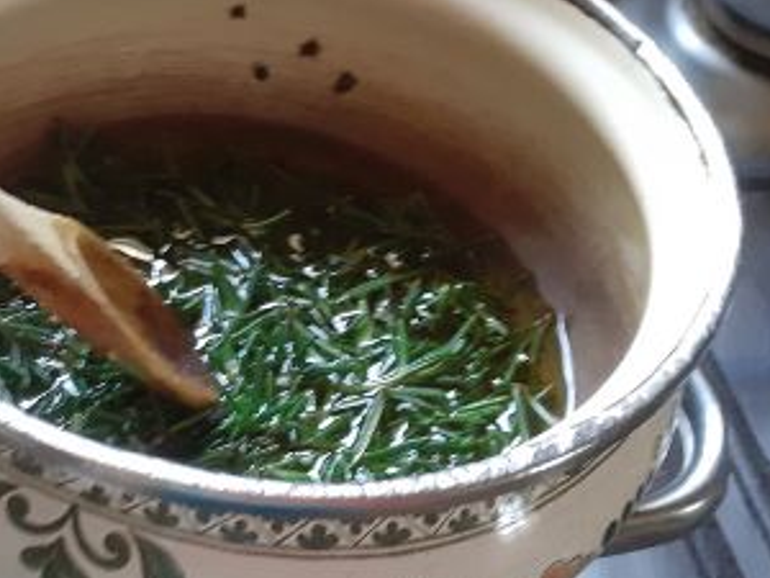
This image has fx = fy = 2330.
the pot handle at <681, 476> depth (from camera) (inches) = 18.9
